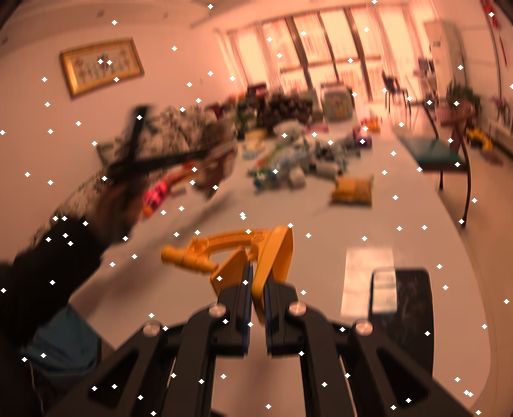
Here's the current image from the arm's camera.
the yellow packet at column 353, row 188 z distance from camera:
0.300 metres.
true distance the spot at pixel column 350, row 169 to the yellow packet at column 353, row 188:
0.093 metres.
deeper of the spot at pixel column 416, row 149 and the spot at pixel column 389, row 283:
The spot at pixel column 416, row 149.
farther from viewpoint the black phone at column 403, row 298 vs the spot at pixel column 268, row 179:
The spot at pixel column 268, row 179.
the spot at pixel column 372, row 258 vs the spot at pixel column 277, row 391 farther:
The spot at pixel column 372, row 258.
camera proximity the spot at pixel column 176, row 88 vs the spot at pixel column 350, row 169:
The spot at pixel column 350, row 169.
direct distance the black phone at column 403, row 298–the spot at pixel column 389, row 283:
0.023 metres.
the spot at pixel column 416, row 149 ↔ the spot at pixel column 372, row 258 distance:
1.140 metres.
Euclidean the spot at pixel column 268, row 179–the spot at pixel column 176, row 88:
2.648 metres.
